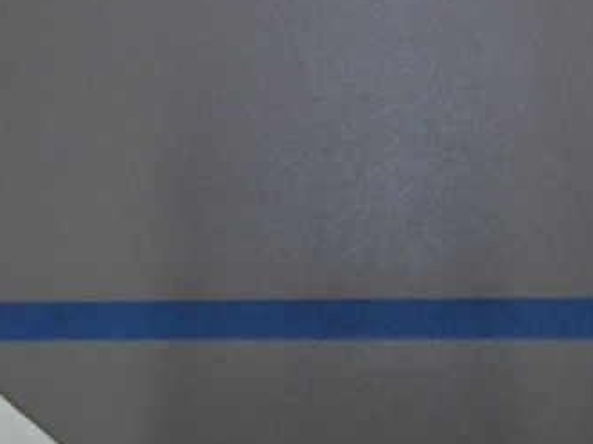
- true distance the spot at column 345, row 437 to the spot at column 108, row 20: 13.3 cm.
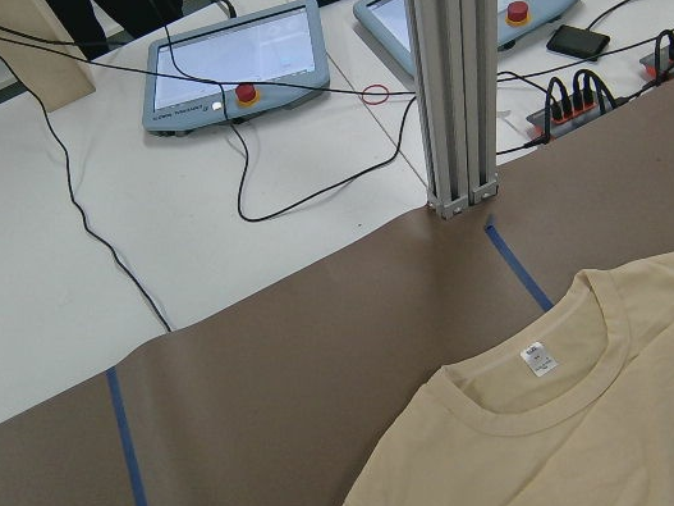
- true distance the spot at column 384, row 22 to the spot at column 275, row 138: 25.2 cm.
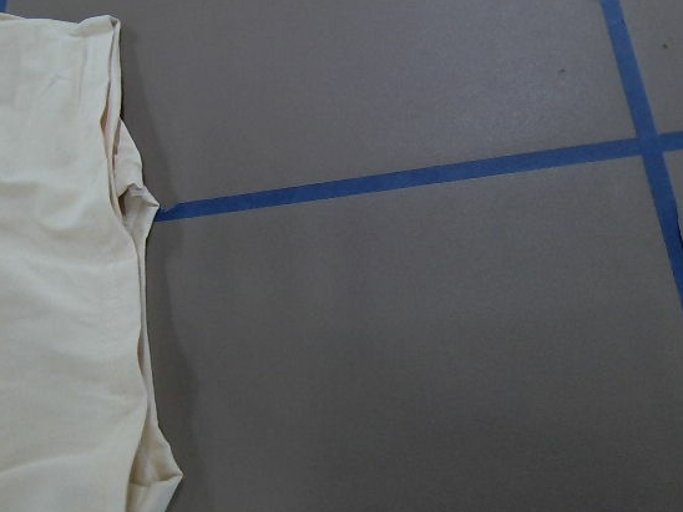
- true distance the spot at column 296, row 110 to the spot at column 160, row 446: 19.7 cm.
